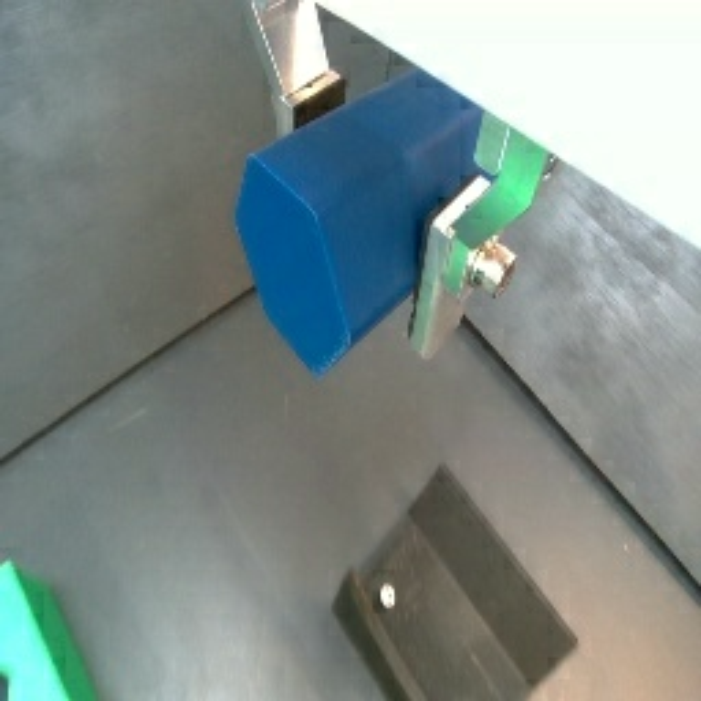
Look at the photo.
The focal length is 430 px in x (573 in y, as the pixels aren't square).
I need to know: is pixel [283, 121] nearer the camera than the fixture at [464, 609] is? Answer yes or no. yes
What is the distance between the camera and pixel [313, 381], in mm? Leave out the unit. 372
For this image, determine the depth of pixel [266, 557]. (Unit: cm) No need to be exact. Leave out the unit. 31
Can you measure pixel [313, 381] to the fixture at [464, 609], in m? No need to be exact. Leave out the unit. 0.18
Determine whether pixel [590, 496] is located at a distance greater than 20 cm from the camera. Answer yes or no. yes
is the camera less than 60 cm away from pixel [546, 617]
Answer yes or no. yes
